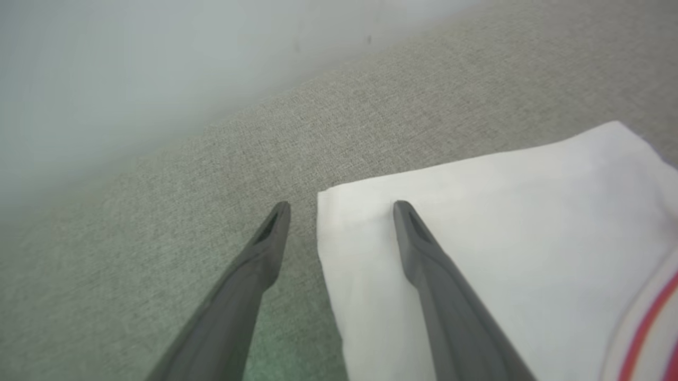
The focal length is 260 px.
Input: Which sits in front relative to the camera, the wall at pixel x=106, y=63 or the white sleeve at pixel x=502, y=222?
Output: white sleeve
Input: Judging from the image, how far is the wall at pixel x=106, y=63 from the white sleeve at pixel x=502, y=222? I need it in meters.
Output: 0.299
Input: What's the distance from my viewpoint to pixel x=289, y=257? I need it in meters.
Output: 0.106
